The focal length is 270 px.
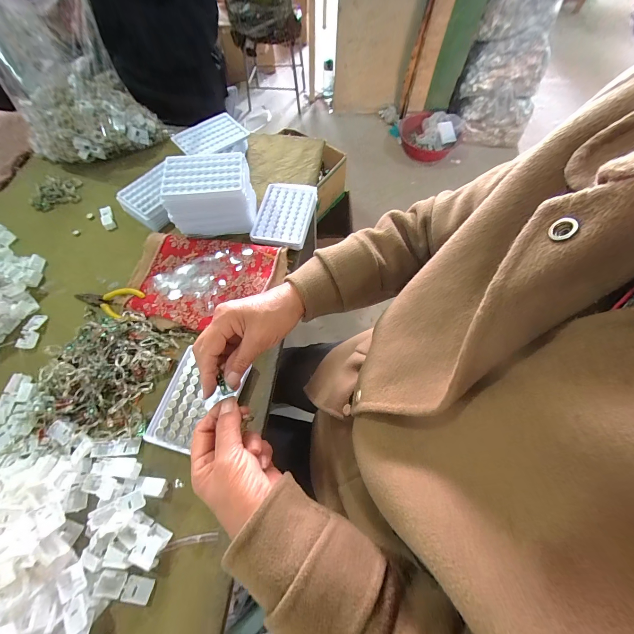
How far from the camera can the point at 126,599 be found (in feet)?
0.92

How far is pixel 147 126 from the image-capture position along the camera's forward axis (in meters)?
0.58

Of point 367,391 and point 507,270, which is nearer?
point 507,270

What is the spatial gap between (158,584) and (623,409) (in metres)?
0.42

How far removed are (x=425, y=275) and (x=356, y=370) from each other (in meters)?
0.21

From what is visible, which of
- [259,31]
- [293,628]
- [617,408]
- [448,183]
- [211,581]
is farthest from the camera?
[448,183]

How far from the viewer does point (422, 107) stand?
4.922 feet

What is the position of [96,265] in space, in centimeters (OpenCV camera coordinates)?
(-37.7, -8.8, 46.9)

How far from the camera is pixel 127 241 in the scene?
49.5 cm

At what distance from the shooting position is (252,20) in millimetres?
1222

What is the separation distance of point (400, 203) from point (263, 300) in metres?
1.51

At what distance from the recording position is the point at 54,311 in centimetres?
43.2

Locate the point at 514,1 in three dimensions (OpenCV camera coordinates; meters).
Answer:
(0.803, -1.283, 1.116)

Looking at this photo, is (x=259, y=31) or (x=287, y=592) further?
(x=259, y=31)

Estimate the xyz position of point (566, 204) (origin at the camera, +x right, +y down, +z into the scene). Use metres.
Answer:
(0.118, -0.053, 0.129)

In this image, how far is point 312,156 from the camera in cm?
57.3

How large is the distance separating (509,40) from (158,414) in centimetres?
192.5

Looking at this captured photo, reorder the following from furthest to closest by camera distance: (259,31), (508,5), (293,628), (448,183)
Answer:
1. (448,183)
2. (259,31)
3. (508,5)
4. (293,628)

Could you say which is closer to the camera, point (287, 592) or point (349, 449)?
point (287, 592)

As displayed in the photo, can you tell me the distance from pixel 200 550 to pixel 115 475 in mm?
131

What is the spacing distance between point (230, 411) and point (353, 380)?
0.636 ft

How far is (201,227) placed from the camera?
47.0 cm

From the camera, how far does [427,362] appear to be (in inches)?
8.84
